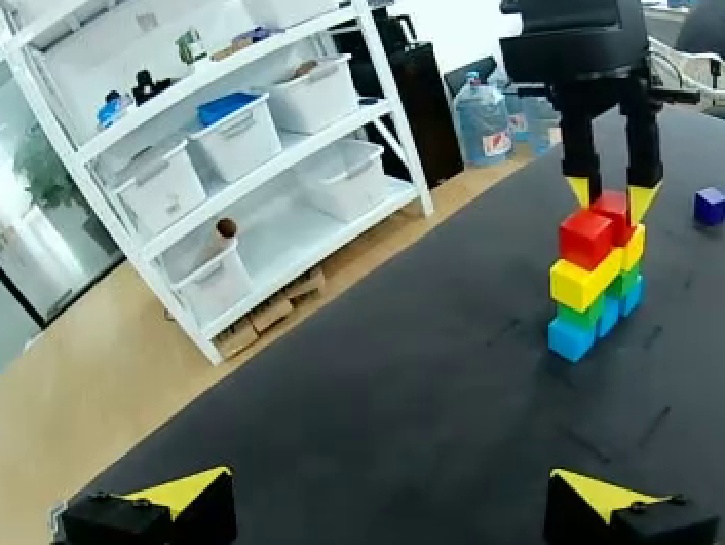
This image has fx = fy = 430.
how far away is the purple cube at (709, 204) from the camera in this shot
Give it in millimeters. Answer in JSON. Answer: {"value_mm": 369}
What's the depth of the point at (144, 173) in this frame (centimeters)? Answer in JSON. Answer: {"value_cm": 123.7}
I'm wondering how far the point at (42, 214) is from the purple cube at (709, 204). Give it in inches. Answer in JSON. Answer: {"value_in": 128.3}
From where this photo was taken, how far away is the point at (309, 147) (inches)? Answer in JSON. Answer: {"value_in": 59.5}
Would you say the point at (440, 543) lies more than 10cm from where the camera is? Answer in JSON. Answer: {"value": true}
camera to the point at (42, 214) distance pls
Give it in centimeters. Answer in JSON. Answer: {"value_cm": 234.2}
